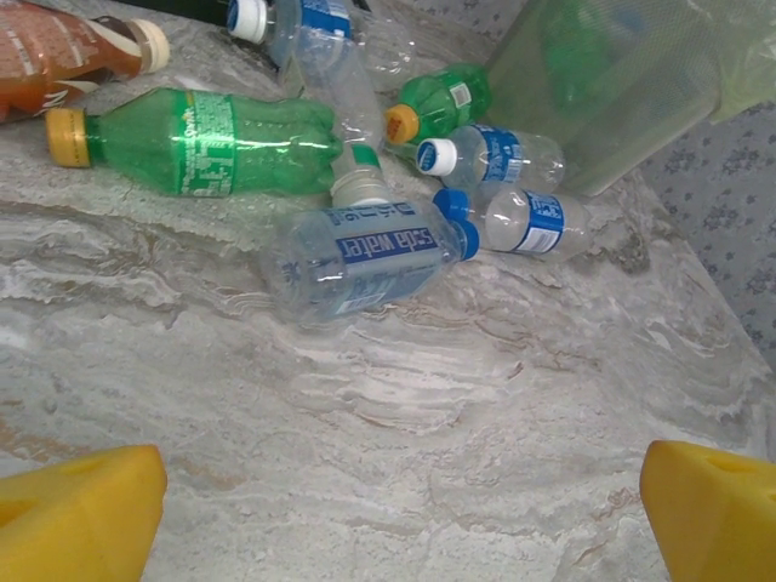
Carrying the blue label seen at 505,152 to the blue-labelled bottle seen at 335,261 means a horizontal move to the left in the frame.
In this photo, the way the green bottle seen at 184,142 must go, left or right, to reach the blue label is right.
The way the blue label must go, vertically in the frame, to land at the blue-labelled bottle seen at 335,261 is down.
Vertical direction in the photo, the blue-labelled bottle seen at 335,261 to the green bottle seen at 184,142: up.
